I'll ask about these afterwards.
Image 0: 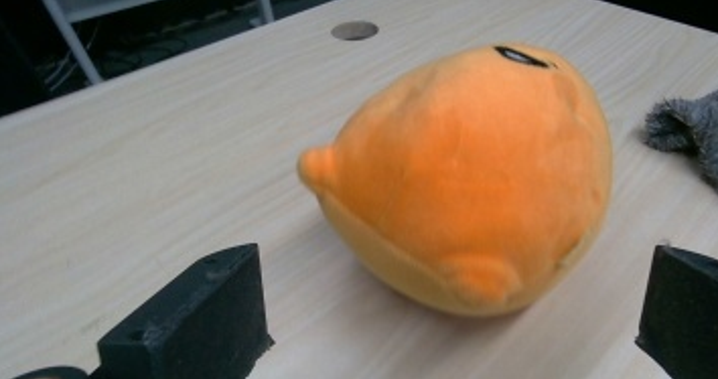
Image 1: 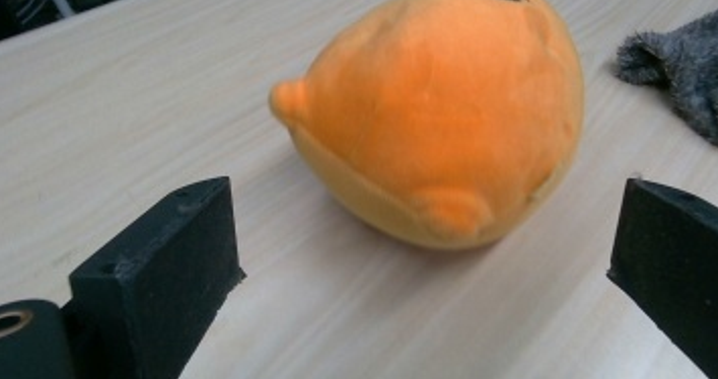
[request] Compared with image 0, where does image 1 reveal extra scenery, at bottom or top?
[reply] bottom
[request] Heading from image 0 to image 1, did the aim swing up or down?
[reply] down
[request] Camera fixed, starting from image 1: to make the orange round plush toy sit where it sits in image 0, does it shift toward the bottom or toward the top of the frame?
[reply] toward the bottom
